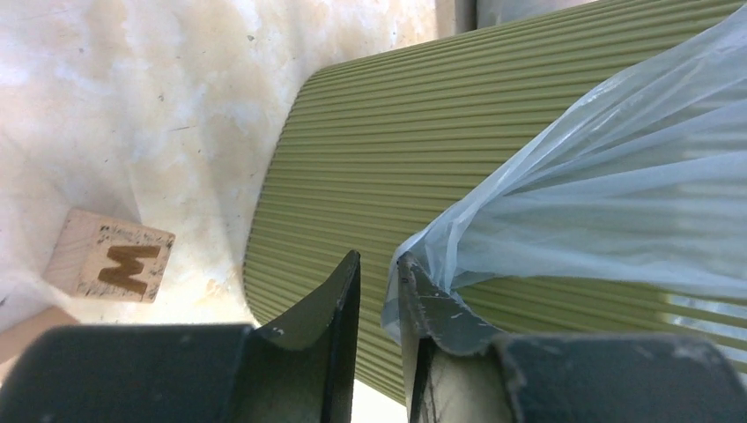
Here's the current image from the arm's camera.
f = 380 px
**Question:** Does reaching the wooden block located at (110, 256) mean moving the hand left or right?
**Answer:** From what I can see, left.

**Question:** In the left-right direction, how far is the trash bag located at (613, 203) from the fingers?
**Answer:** Should be 7.0 centimeters to the right.

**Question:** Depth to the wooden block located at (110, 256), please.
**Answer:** The depth is 14.0 centimeters.

